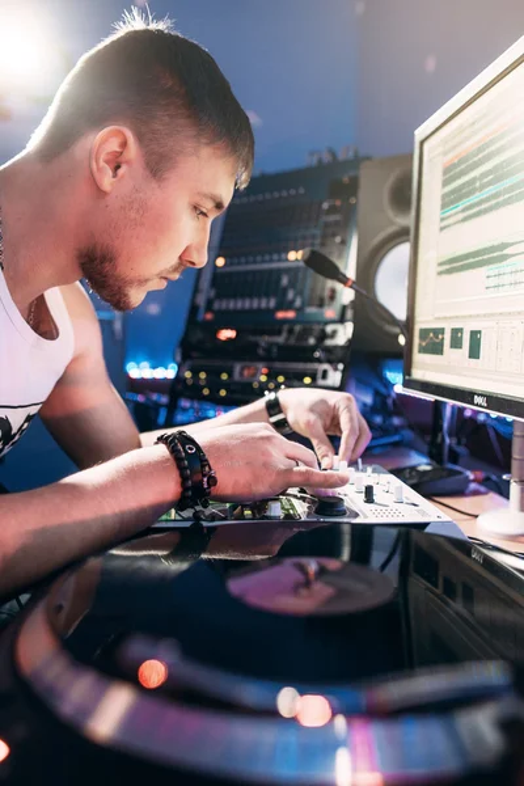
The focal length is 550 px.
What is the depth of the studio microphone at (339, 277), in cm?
111.0
